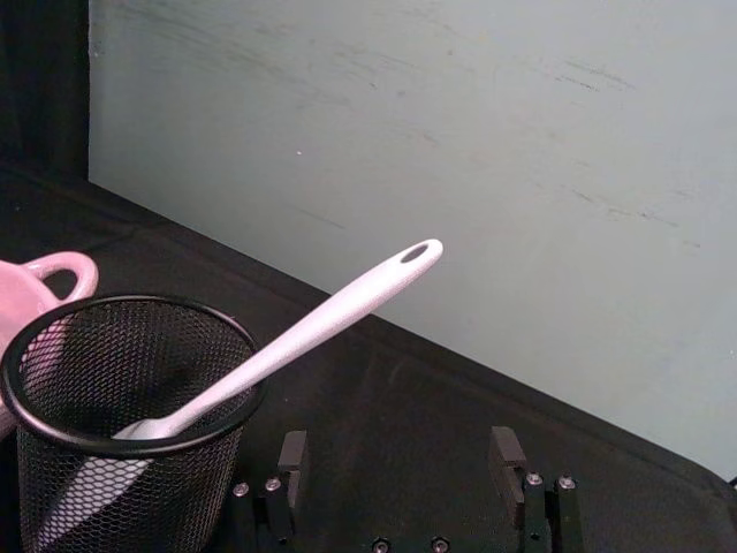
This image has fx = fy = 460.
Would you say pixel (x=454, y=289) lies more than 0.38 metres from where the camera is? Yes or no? yes
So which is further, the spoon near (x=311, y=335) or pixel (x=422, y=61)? pixel (x=422, y=61)
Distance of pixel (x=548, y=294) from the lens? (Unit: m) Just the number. 0.700
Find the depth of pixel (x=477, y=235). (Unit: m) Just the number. 0.700
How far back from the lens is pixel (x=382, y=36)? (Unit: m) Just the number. 0.637
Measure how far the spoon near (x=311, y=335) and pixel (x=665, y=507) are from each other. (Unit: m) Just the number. 0.365
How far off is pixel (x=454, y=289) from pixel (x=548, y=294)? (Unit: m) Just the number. 0.145
